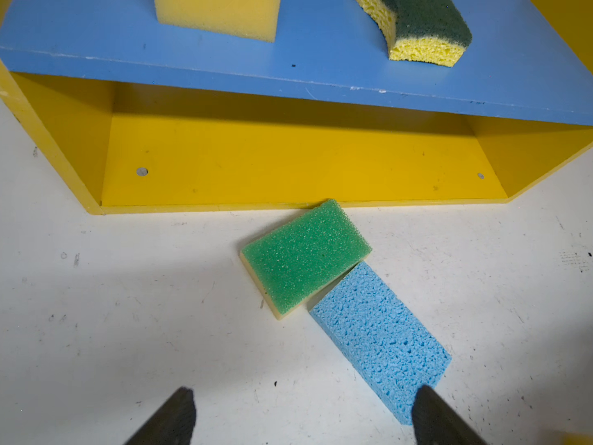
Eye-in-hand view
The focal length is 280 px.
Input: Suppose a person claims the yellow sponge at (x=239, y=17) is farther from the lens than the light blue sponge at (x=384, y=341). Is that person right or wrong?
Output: wrong
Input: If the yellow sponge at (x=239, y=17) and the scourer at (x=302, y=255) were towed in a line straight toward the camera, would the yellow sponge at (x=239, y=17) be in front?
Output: yes
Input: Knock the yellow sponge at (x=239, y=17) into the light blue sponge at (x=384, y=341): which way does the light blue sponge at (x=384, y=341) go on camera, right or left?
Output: right
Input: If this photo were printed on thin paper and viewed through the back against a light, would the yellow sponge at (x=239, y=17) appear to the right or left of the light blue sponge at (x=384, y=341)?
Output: right
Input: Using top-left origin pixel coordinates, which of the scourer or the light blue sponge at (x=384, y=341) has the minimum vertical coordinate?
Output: the scourer
